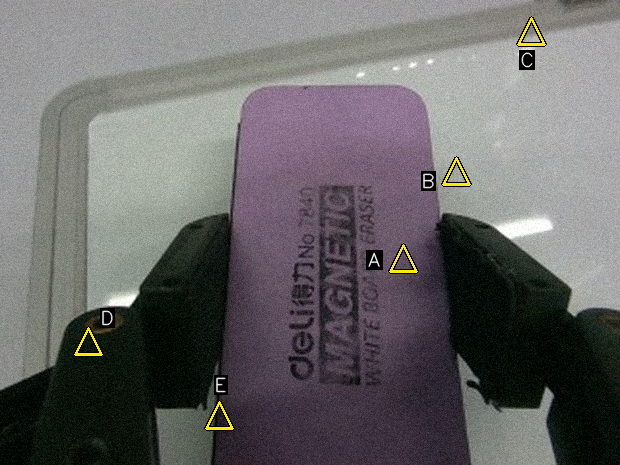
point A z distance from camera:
88 millimeters
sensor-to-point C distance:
173 millimeters
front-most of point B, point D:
point D
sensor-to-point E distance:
74 millimeters
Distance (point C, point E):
185 millimeters
